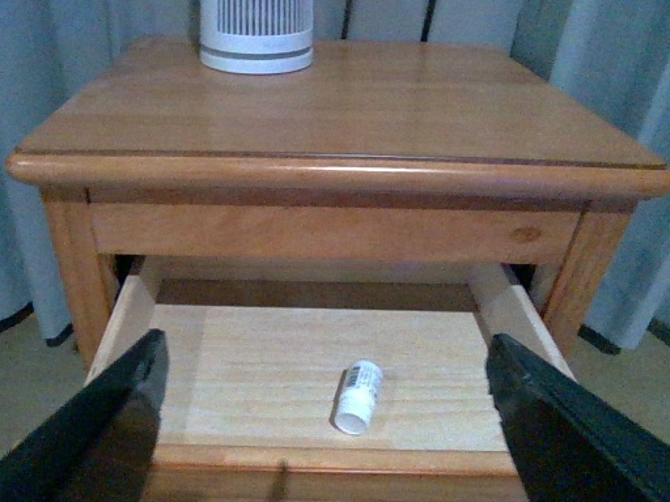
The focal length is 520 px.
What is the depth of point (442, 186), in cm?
37.8
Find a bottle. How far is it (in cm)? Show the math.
Location: (357, 395)
Opposite edges: (348, 432), (369, 361)
Apparent size = sqrt((369 - 348)^2 + (432 - 361)^2) = 74 px
Real size: about 6.1 cm
Depth = focal length * real size / apparent size = 520 * 6.1 / 74 = 42.9 cm
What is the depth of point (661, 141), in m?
0.732
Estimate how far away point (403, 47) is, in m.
0.679
